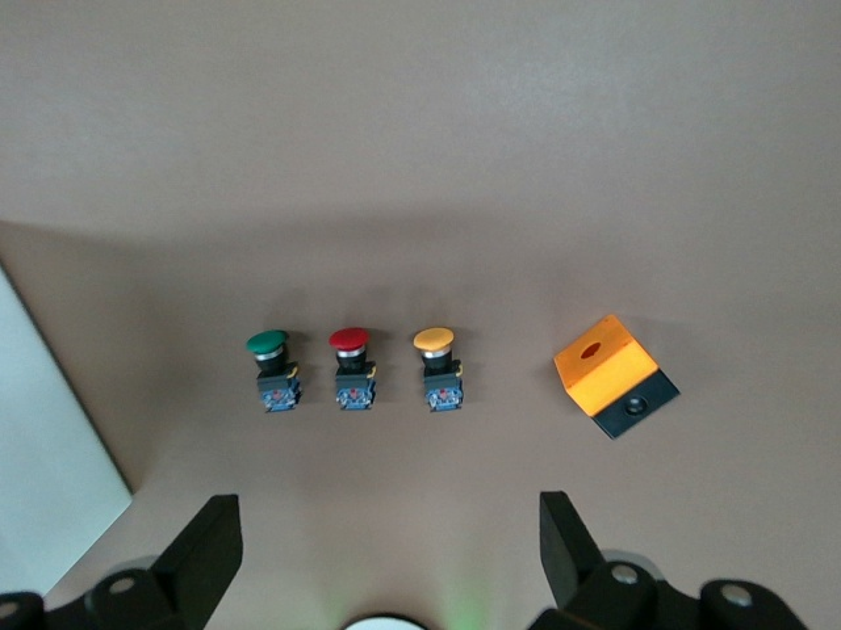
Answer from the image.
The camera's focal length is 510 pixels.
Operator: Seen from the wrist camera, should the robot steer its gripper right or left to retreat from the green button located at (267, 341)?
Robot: Right.
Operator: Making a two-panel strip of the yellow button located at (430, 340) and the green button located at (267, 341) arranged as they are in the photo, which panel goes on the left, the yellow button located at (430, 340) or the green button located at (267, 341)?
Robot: The green button.
